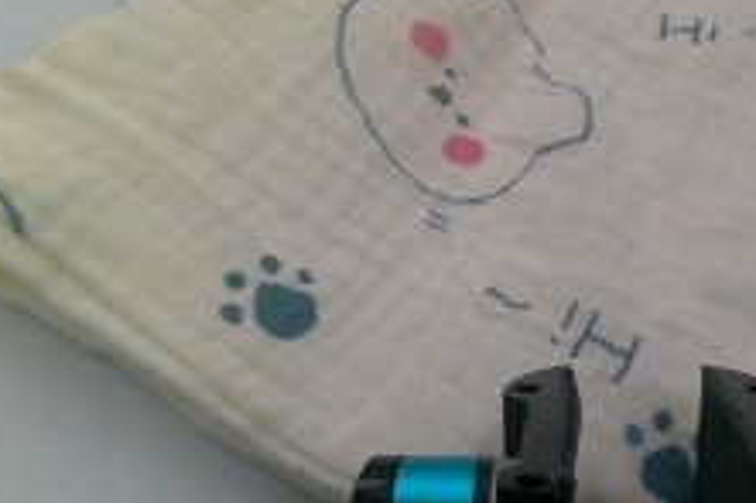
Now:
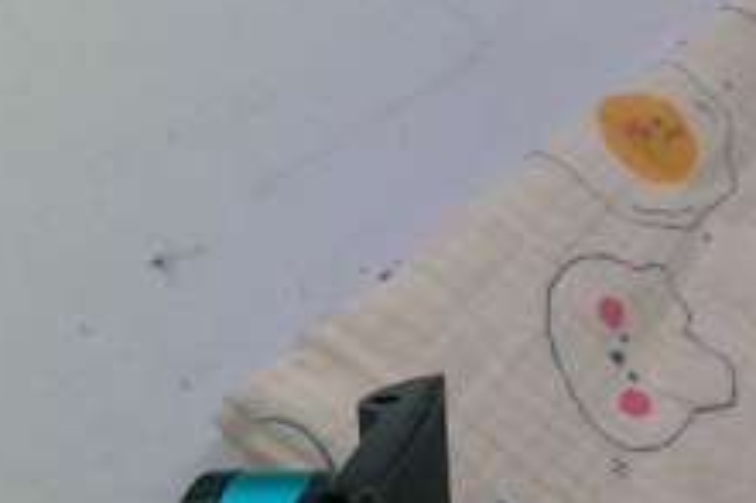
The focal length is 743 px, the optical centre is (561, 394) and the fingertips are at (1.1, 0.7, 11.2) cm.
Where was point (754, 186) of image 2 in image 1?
out of view
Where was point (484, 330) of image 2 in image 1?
[249, 58]
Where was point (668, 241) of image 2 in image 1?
out of view
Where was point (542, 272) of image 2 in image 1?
out of view
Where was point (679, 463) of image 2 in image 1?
[512, 213]
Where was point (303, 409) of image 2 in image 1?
out of view
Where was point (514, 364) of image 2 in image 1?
[292, 98]
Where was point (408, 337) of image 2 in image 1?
[138, 63]
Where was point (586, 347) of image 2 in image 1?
[394, 79]
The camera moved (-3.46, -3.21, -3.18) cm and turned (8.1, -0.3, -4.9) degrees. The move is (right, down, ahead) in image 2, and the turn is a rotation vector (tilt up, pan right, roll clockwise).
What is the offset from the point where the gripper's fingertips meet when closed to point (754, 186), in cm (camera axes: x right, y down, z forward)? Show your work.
Match in image 1: out of view, so can't triangulate
Estimated depth ~ 24.3 cm
Right of the camera = (x - centre x) * depth / focal length = (754 - 561) * 24.3 / 743 = 6.3 cm
Down from the camera = (y - centre y) * depth / focal length = (186 - 394) * 24.3 / 743 = -6.8 cm
From the fingertips = (right, down, depth) - fingertips = (6.3, -6.8, 24.3) - (1.1, 0.7, 11.2) = (5.2, -7.5, 13.1) cm
Between the fingers? no
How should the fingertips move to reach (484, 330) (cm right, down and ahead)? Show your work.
Match in image 1: (249, 58)
Lens distortion: small
With the camera's turn undone = (249, 58) rotated by (-8.1, 0.3, 4.9) degrees = (294, 155)
Disparity in x = 294 - 484 = -190 px
Pixels from centre = 294 - 561 = -267 px
Depth = (focal length * move right - pixels from centre * move ahead) / disparity = (743 * (-3.46) - (-267) * (-3.18)) / (-190) = (-2570.78 - 849.06) / (-190) = -3419.84 / (-190) = 18.0 cm
Right of the camera = (x - centre x) * depth / focal length = (484 - 561) * 18.0 / 743 = -1.9 cm
Down from the camera = (y - centre y) * depth / focal length = (330 - 394) * 18.0 / 743 = -1.6 cm
From the fingertips = (right, down, depth) - fingertips = (-1.9, -1.6, 18.0) - (1.1, 0.7, 11.2) = (-3.0, -2.3, 6.8) cm
Between the fingers? no
